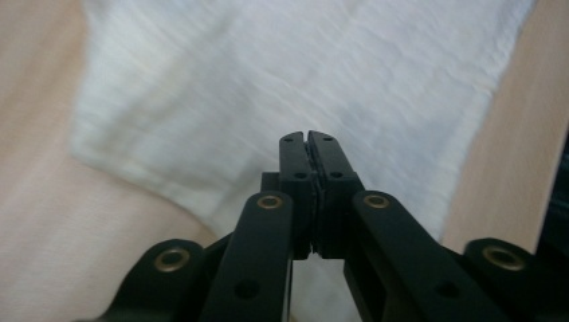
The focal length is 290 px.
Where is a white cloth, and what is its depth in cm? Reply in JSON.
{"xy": [218, 75], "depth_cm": 13.3}
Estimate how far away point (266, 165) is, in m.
0.124
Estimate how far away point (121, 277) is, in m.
0.107
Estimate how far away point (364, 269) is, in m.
0.072
